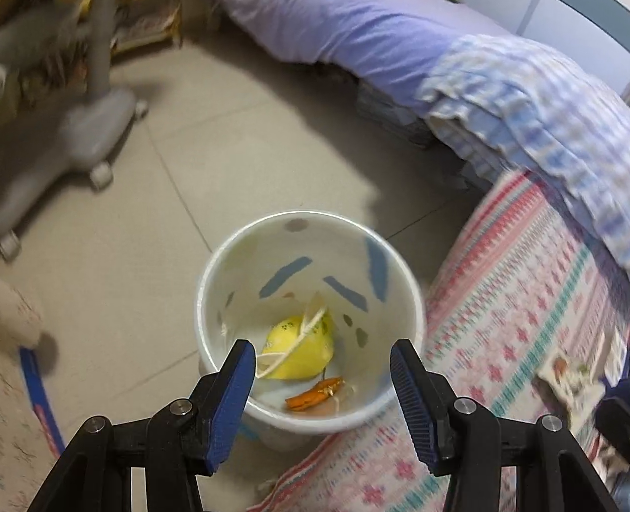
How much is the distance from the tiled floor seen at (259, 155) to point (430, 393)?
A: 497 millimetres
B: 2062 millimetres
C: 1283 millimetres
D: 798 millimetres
D
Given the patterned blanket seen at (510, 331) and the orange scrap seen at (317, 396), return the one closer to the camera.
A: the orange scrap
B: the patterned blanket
B
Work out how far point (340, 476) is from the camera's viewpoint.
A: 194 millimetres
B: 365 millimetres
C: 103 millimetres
A
